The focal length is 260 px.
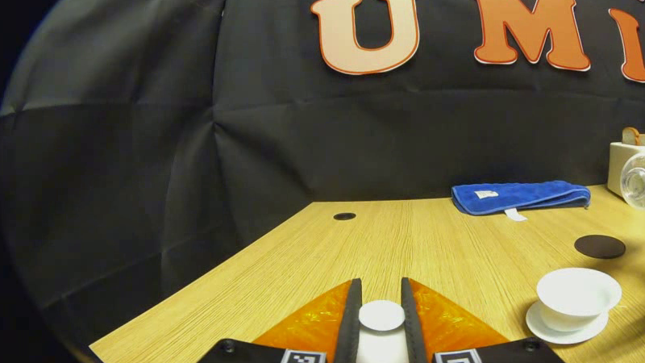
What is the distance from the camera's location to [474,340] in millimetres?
70

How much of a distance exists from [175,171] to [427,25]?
79.1cm

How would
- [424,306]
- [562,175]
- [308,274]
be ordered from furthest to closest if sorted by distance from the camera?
[562,175], [308,274], [424,306]

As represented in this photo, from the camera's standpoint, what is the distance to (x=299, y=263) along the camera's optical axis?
407 mm

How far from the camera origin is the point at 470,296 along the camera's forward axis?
0.25 meters

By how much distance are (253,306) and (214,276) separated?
0.11 meters

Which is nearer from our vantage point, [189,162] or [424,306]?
[424,306]

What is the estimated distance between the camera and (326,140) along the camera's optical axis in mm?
751

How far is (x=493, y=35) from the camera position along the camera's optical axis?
0.47 metres

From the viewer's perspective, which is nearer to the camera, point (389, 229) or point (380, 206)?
point (389, 229)

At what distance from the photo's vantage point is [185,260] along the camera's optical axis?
57.7 centimetres

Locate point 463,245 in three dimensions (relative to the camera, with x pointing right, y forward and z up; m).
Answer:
(0.244, 0.393, -0.133)

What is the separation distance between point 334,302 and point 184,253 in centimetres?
60.2

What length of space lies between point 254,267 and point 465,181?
0.60 metres

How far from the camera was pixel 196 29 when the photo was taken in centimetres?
57.2

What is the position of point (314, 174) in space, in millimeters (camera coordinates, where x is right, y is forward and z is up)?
(-27, 804, 24)

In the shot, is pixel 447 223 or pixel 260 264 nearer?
pixel 260 264

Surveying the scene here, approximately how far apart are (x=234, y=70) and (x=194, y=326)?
734mm

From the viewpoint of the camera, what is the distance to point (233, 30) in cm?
65.8

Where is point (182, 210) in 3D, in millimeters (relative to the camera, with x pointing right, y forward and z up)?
(-368, 598, -84)

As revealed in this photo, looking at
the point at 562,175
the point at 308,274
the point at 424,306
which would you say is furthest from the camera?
the point at 562,175

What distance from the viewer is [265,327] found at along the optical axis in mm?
238

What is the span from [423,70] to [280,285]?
2.122 feet
